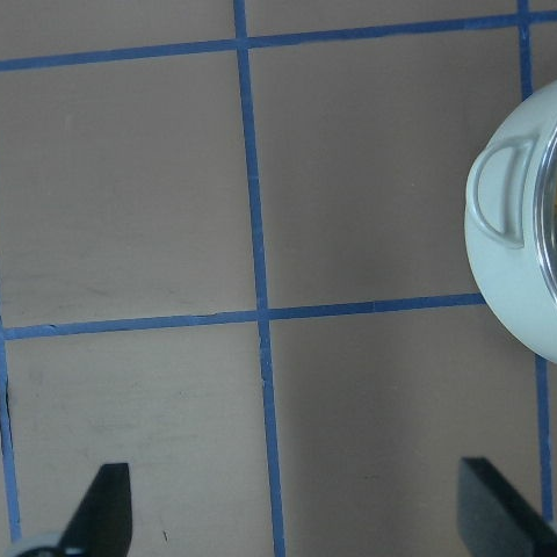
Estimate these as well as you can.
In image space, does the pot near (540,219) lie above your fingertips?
yes

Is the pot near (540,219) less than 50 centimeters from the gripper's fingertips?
yes

